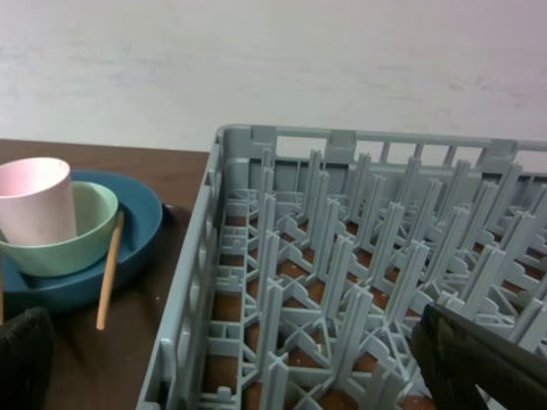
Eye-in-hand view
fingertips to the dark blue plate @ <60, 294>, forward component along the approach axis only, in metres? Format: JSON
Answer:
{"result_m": 0.154}
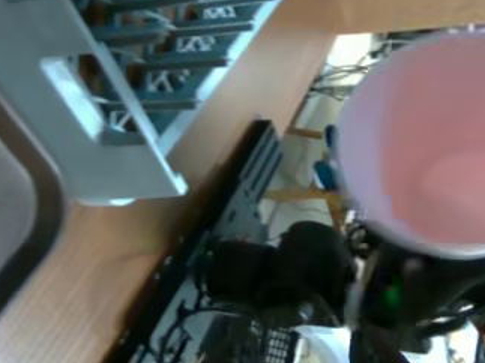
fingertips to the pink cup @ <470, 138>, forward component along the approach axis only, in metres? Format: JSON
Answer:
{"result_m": 0.106}
